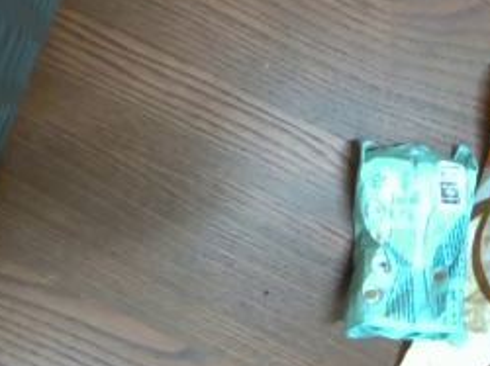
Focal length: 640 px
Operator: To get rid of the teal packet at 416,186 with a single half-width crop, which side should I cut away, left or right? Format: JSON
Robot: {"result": "right"}
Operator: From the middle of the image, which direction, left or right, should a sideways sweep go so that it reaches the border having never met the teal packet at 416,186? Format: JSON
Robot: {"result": "left"}
